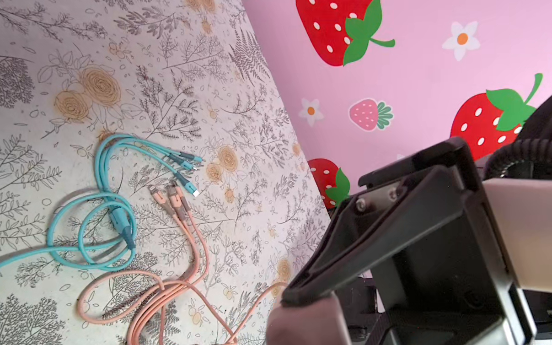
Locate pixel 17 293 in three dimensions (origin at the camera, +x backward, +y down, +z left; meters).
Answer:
(-0.261, 0.086, 0.192)

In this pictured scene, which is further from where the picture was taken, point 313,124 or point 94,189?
point 313,124

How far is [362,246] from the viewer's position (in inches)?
3.98

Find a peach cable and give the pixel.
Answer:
(162, 302)

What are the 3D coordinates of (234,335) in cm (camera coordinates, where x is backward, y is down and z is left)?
(-40.0, 19.8, 5.1)

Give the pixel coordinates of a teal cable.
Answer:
(106,211)

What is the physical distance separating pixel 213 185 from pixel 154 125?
0.103 metres

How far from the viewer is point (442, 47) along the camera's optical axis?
54.5 centimetres

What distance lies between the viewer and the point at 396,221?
10.4cm

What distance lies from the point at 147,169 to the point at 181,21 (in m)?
0.231

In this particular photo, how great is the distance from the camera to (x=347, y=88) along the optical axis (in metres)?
0.654

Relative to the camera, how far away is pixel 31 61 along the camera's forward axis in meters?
0.317

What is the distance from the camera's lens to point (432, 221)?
107 millimetres

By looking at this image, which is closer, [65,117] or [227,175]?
[65,117]

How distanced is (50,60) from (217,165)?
20.3 centimetres

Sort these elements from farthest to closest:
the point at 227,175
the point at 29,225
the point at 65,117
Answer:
the point at 227,175
the point at 65,117
the point at 29,225

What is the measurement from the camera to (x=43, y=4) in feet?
1.116

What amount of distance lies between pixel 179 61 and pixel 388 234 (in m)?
0.429

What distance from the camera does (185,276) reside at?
0.375m
